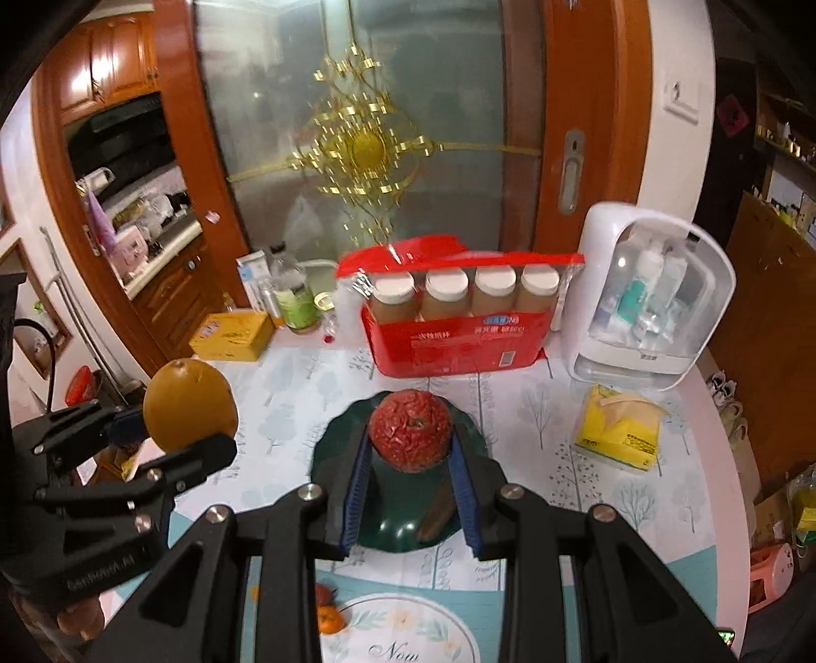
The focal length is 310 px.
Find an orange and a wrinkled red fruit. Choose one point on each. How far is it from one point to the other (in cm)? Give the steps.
Orange: pixel (188, 406), depth ≈ 11.7 cm
Wrinkled red fruit: pixel (409, 427), depth ≈ 10.3 cm
Offset across the image ≈ 10.3 cm
Depth offset = 11.7 - 10.3 = 1.4 cm
Distance = √(offset across the image² + depth offset²) = √(10.3² + 1.4²) = 10.4 cm
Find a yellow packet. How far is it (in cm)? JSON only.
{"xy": [621, 424], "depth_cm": 34.9}
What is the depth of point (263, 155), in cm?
45.8
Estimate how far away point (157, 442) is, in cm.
11.3
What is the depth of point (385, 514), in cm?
36.0
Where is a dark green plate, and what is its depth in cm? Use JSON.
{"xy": [398, 498], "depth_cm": 37.5}
